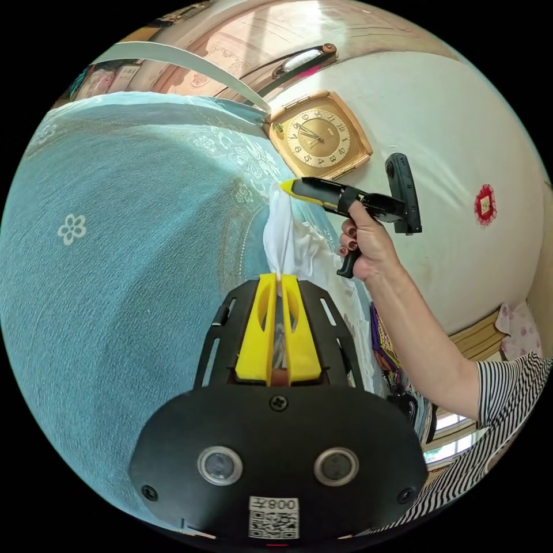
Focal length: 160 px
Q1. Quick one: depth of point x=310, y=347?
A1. 0.072 metres.

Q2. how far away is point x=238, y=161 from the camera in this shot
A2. 0.256 metres.

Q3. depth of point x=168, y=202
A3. 0.121 metres.

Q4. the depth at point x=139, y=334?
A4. 0.076 metres.

